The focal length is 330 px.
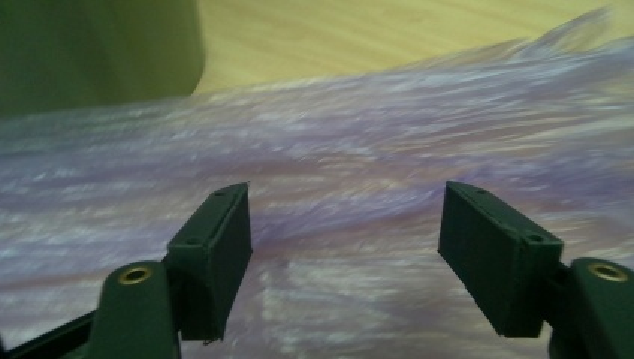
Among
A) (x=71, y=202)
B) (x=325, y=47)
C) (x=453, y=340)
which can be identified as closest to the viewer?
(x=453, y=340)

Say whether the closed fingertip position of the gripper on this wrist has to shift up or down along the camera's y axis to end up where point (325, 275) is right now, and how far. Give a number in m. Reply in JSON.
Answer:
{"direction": "down", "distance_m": 0.029}

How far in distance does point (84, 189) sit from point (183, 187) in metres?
0.041

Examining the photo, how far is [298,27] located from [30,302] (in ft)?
0.644

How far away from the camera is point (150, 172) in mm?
143

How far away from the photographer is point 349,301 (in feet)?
0.377

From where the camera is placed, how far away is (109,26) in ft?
0.393

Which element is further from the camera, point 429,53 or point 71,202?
point 429,53

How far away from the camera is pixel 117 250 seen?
0.401 ft

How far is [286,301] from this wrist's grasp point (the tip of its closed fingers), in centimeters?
4.1

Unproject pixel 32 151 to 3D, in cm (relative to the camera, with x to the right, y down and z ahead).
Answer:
(-12.9, -1.3, 14.6)

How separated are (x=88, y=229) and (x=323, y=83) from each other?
5.20 inches

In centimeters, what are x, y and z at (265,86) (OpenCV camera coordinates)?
(-2.8, -5.2, 18.0)

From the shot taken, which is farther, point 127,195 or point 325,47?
point 325,47

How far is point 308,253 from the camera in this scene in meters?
0.125

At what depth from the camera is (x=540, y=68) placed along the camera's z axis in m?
0.201

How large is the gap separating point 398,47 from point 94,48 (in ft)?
0.538

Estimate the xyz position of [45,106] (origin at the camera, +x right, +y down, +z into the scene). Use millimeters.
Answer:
(-104, -28, 124)

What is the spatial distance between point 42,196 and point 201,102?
0.262 ft

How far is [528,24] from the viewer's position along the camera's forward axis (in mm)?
230

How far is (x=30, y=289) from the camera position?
0.370 feet

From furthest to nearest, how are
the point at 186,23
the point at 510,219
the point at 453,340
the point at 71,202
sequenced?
the point at 186,23 > the point at 71,202 > the point at 453,340 > the point at 510,219

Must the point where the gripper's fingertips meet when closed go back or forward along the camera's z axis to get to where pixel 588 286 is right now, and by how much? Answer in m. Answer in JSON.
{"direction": "back", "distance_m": 0.054}

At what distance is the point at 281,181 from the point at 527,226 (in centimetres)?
9.6

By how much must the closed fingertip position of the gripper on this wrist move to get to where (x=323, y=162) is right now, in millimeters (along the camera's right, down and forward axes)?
(-5, -15, 39)

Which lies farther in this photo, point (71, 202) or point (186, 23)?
point (186, 23)

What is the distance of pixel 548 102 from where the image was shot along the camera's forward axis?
18.5cm
